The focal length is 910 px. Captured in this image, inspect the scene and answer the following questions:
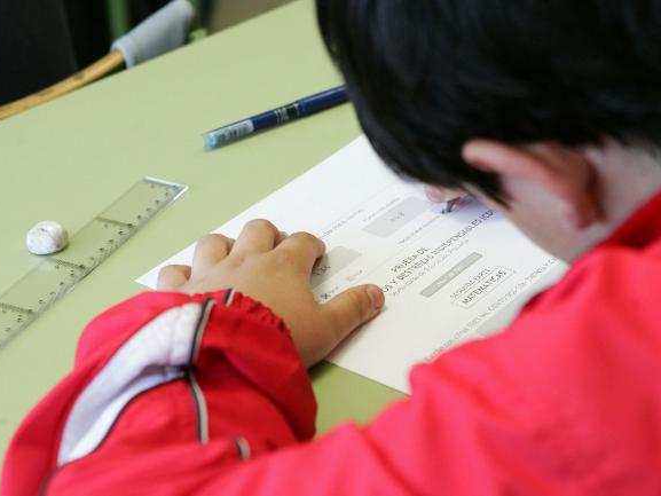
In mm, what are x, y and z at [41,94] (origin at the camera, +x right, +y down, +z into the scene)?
(-384, -204, 1210)

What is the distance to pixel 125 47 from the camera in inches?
51.8

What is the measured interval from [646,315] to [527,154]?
0.46 feet

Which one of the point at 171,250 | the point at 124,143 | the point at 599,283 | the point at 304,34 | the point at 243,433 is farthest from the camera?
the point at 304,34

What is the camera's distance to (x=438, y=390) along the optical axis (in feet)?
1.43

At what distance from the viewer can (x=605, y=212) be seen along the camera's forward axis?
1.74ft

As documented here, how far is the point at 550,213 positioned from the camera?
546 mm

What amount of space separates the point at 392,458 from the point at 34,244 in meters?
0.54

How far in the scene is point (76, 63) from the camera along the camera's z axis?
205 cm

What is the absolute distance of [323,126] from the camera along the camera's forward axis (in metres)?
1.00

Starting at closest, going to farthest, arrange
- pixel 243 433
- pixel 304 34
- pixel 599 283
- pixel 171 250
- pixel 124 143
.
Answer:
pixel 599 283 < pixel 243 433 < pixel 171 250 < pixel 124 143 < pixel 304 34

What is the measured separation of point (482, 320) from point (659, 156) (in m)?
0.22

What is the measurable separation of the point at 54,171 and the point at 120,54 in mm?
361

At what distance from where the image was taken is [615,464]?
1.27 ft

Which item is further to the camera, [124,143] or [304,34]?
[304,34]

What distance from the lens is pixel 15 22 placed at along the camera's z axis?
1.67m

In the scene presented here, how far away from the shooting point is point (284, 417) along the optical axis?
627 mm

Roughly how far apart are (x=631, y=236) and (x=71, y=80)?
0.92 m

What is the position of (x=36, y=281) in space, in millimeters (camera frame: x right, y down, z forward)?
(-268, 30, 830)

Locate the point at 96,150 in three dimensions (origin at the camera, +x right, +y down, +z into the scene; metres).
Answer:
(-0.26, -0.11, 1.03)

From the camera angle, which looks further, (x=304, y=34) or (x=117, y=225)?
(x=304, y=34)

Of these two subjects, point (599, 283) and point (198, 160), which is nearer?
point (599, 283)

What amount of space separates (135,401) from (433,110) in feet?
0.89
